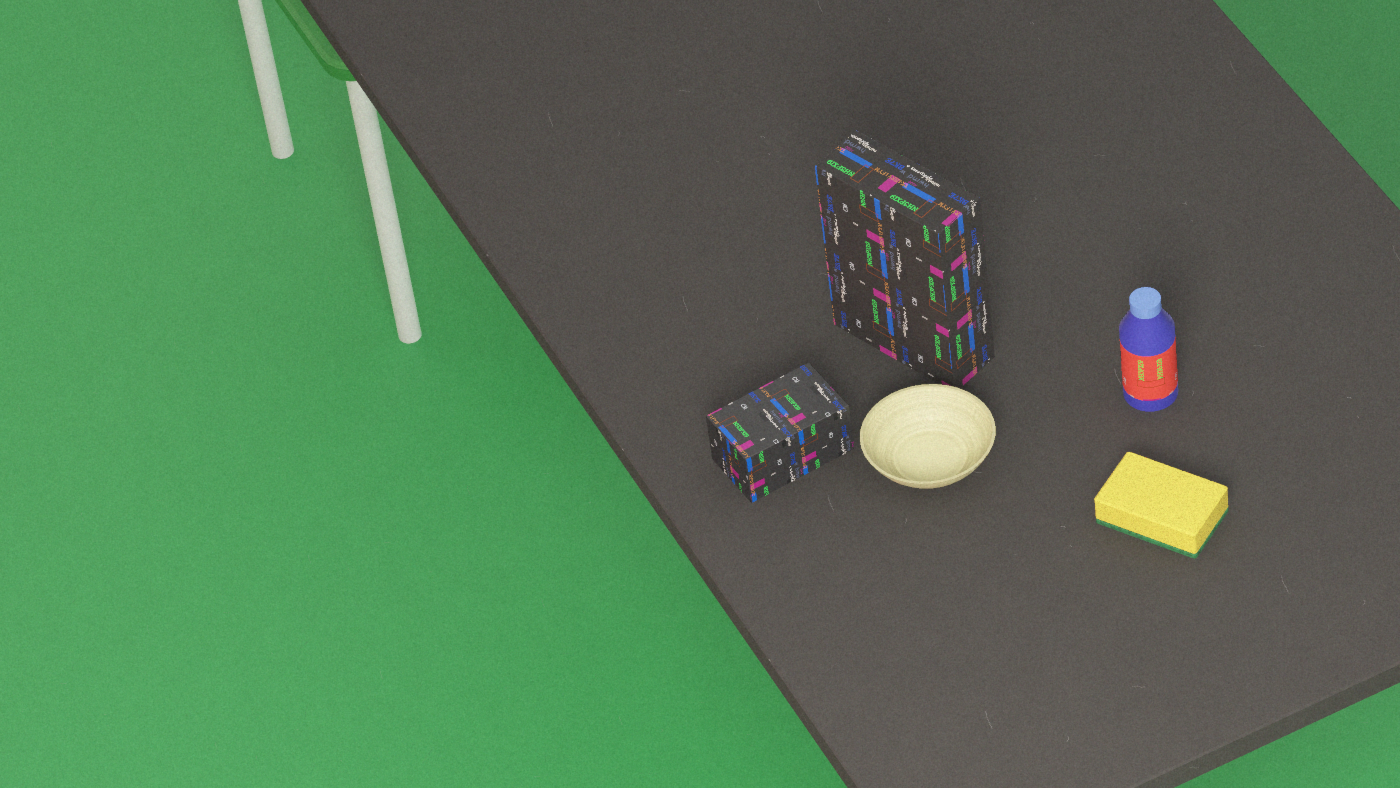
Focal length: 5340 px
quick q: the bottle at pixel <1148, 353> under 4 metres from the cam? (yes/no)
=> no
What's the camera's distance to the spot at <349, 452>, in m? Use a full sentence.
=> The distance from the camera to the spot at <349, 452> is 6.31 metres.
Depth reading at the sponge at pixel <1161, 505>, in m? Use a full sentence.
=> The sponge at pixel <1161, 505> has a depth from the camera of 5.03 metres.
Estimate how far the bottle at pixel <1148, 353> lies from the spot at <349, 452> in the physical scene. In m, please. Use a full sentence.
=> The spot at <349, 452> and the bottle at pixel <1148, 353> are 1.48 metres apart.
Roughly how far is the spot at <774, 452> from the bowl at pixel <927, 435> in the actual scene, in m? Use a full sentence.
=> As the crow flies, the spot at <774, 452> to the bowl at pixel <927, 435> is 0.16 metres.
What is the distance between the camera and the spot at <1093, 38>, in m? Use a full sentence.
=> The picture puts the spot at <1093, 38> at a depth of 5.53 metres.
Would you say the spot at <774, 452> lies more than 2.7 metres from where the camera is? (yes/no)
=> yes
Report the depth value at the box at pixel <780, 432>. In m, please. Use a full sentence.
=> The z-distance from the camera to the box at pixel <780, 432> is 5.11 metres.
